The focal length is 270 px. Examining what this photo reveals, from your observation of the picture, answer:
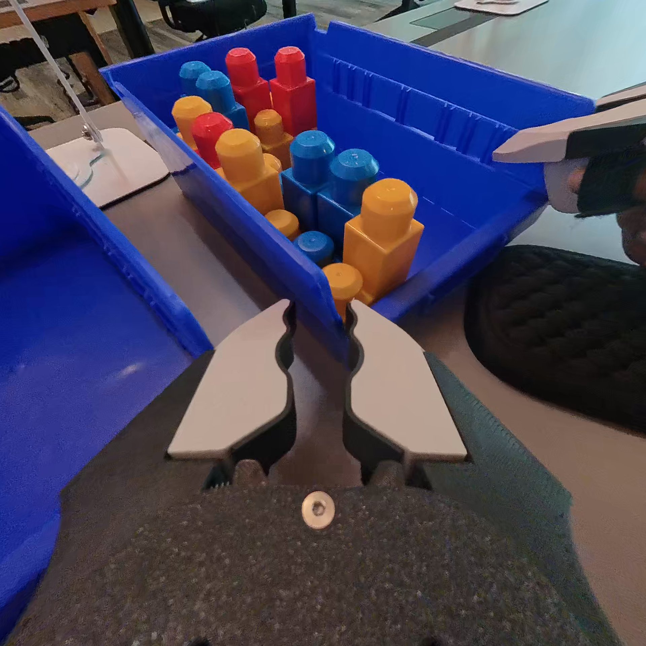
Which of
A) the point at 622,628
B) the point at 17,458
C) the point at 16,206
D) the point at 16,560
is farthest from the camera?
the point at 16,206

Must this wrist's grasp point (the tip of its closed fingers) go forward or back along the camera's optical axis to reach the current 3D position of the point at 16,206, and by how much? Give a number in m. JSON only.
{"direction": "forward", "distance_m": 0.094}

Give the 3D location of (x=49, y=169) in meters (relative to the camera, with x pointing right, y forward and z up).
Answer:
(-0.142, 0.140, 0.080)

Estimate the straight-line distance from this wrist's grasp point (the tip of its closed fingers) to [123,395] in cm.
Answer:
15.0

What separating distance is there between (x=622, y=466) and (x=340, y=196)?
22.2 centimetres

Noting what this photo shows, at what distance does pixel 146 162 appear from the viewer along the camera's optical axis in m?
0.324

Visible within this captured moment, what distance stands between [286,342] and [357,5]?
5013 mm

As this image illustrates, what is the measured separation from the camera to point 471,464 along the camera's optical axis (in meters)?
0.061

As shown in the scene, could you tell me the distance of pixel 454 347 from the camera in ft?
0.638

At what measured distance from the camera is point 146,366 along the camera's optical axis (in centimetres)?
19.3

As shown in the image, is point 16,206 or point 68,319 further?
point 16,206

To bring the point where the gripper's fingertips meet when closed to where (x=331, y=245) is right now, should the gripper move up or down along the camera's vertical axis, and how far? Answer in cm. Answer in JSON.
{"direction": "up", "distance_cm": 4.1}

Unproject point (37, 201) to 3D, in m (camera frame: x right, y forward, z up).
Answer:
(-0.259, 0.246, 0.111)

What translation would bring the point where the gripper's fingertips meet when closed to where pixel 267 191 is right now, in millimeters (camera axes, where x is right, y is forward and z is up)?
(-37, 40, 80)

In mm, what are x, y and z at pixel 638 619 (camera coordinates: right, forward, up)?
(142, 122, -134)

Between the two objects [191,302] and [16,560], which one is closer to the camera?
[16,560]

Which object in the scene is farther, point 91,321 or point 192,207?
point 192,207

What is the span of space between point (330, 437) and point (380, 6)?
16.211 ft

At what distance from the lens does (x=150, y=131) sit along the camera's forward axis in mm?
202

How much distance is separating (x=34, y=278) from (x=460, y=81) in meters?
0.387

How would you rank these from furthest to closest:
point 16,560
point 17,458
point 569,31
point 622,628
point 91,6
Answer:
point 91,6
point 569,31
point 17,458
point 622,628
point 16,560

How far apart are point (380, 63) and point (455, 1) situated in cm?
85.2

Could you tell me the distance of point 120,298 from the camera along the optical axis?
22.5 cm

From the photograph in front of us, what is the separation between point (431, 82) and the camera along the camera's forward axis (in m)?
0.221

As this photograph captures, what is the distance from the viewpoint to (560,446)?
0.159 m

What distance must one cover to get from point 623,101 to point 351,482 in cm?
27.3

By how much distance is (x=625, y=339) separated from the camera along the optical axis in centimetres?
17.1
